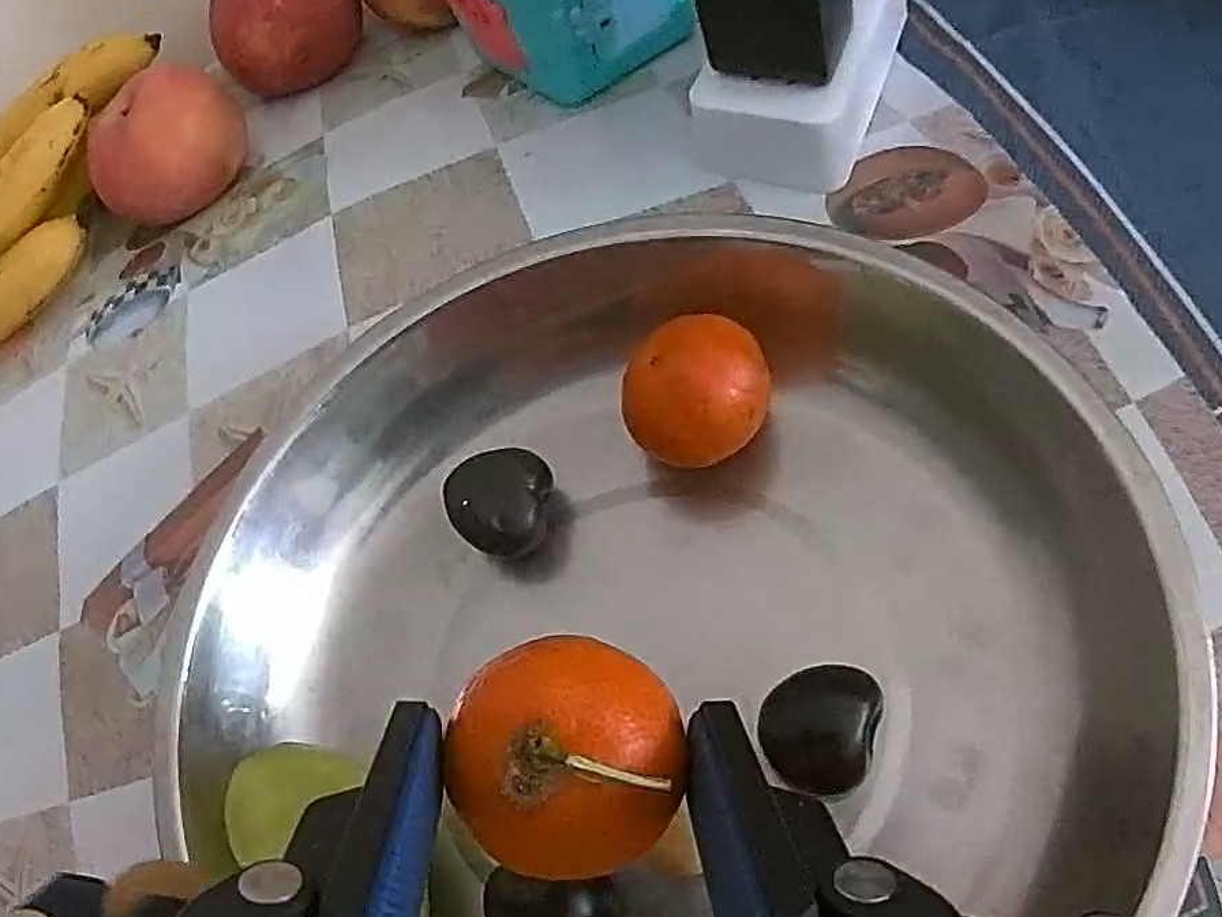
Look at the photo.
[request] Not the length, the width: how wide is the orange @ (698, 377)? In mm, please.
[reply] Something like 36 mm.
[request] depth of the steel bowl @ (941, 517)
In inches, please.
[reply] It's 7.1 in away.
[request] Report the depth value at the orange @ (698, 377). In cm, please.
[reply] The orange @ (698, 377) sits about 18.3 cm away.
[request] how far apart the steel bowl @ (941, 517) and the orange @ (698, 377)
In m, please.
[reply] That's roughly 0.066 m.
